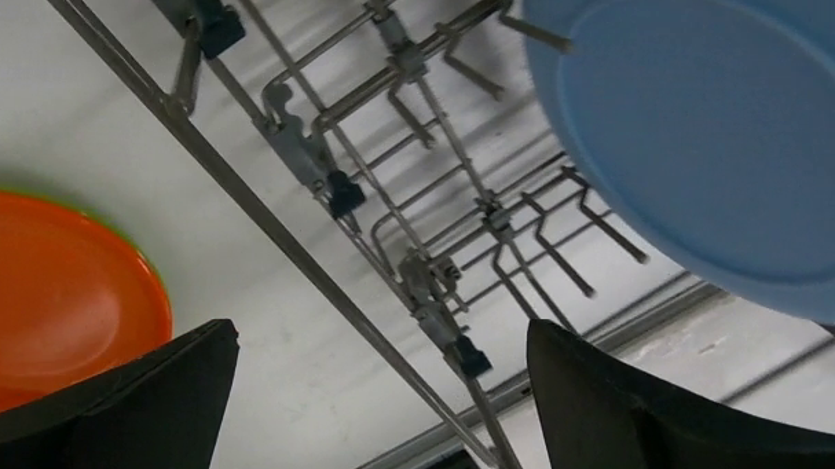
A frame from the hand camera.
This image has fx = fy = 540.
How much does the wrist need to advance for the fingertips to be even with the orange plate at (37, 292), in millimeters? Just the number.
86
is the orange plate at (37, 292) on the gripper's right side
no
